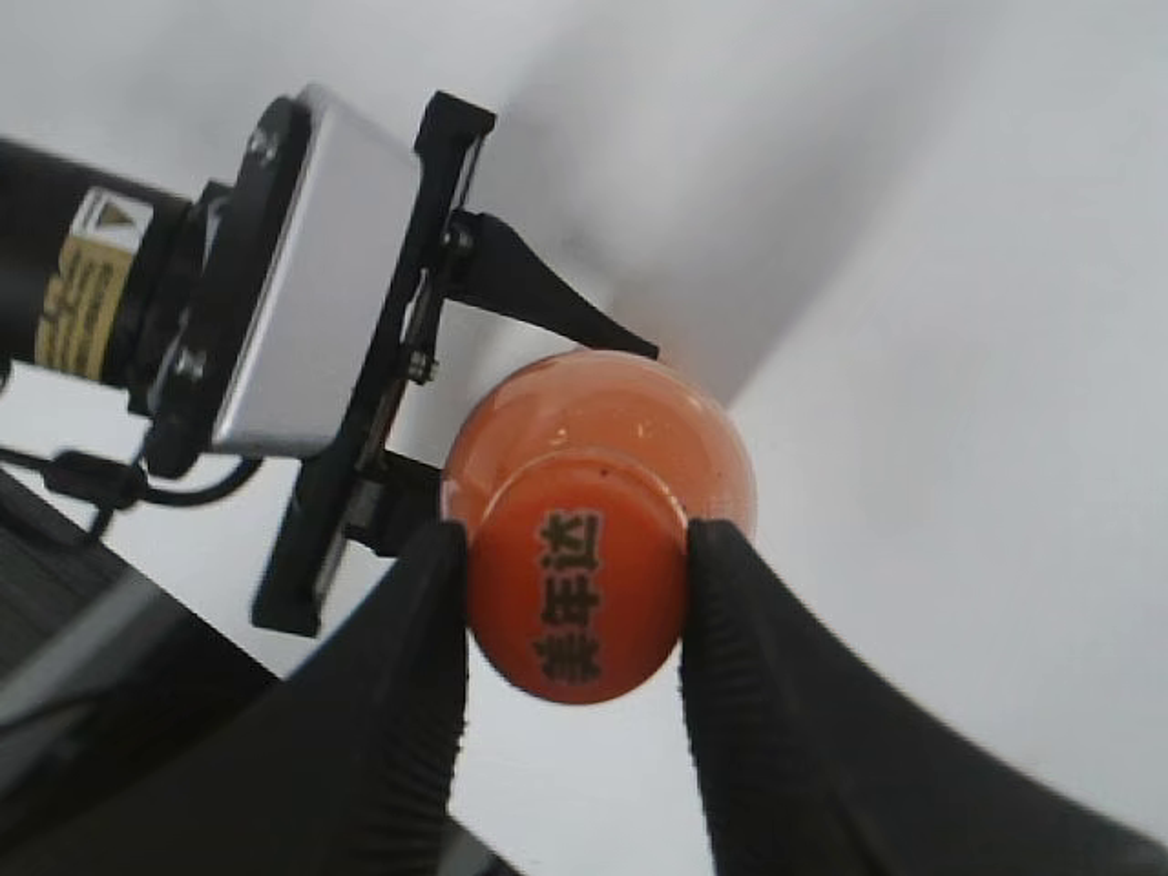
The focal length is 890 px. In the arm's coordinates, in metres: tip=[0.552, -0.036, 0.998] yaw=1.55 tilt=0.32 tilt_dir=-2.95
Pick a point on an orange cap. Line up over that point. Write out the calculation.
Orange cap: pixel (575, 581)
Where the gripper would land: (579, 592)
Gap right in the picture ≈ 0.000 m
Gap up in the picture ≈ 0.005 m
Picture right, in the arm's axes = (cos(yaw), sin(yaw)) = (cos(1.55), sin(1.55)) = (0.021, 1.000)
Picture up, in the arm's axes = (-sin(yaw), cos(yaw)) = (-1.000, 0.021)
Move = gap right × picture right + gap up × picture up = 0.000 × (0.021, 1.000) + 0.005 × (-1.000, 0.021) = (-0.005, 0.000) m
Target = tip + move = (0.552, -0.036) + (-0.005, 0.000) = (0.547, -0.036) m
Distance to move = √((-0.005)² + 0.000²) = 0.005 m
Already lined up (within 0.02 m)? 0.005 < 0.02, so yes
